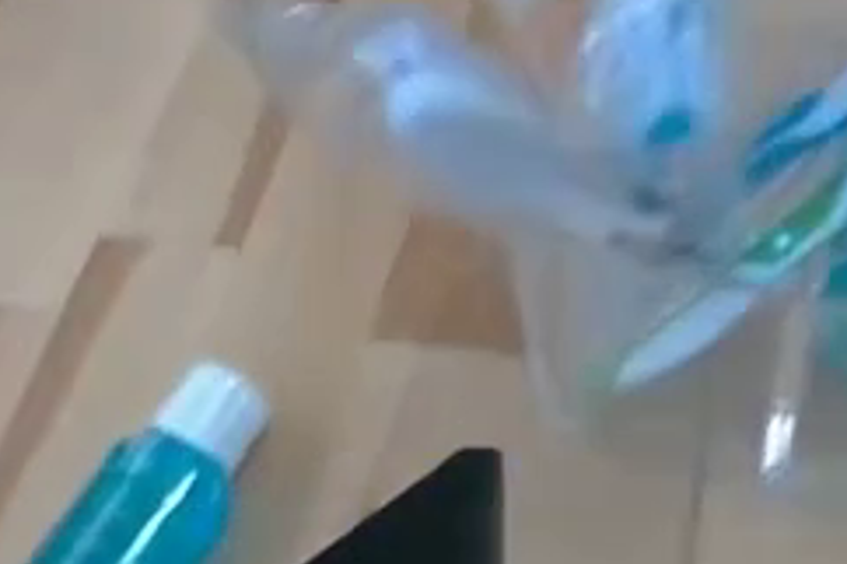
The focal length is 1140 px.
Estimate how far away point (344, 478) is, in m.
0.272
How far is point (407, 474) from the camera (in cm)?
27.2
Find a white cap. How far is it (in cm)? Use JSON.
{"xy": [215, 404], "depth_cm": 26.5}
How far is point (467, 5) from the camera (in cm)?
36.6
